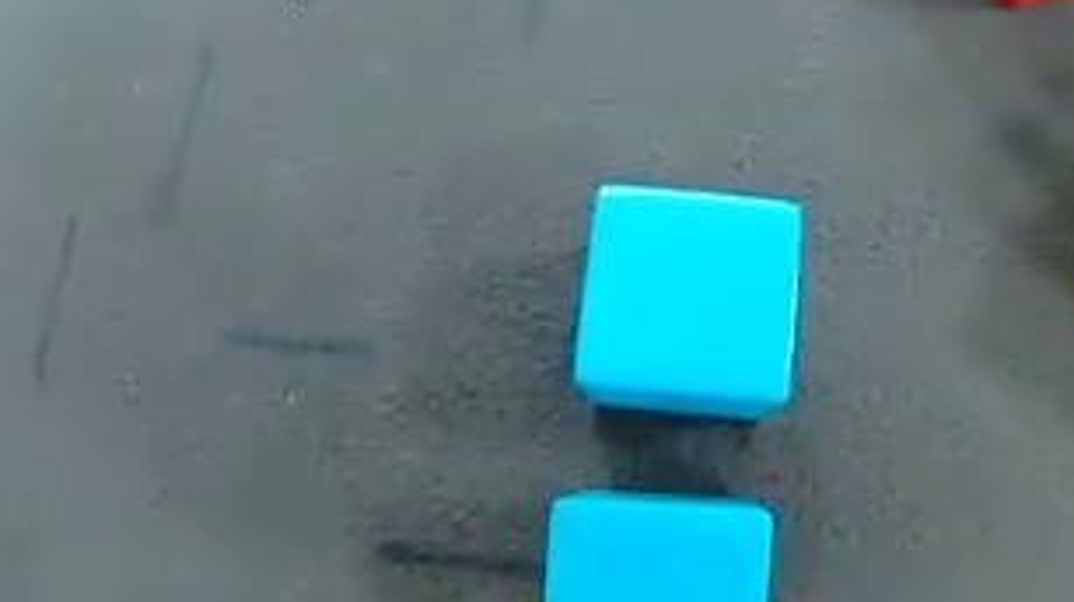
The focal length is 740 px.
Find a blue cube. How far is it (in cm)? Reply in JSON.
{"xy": [690, 271], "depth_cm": 10.6}
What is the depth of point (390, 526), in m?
0.13
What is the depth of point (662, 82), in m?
0.14
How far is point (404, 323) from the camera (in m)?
0.14
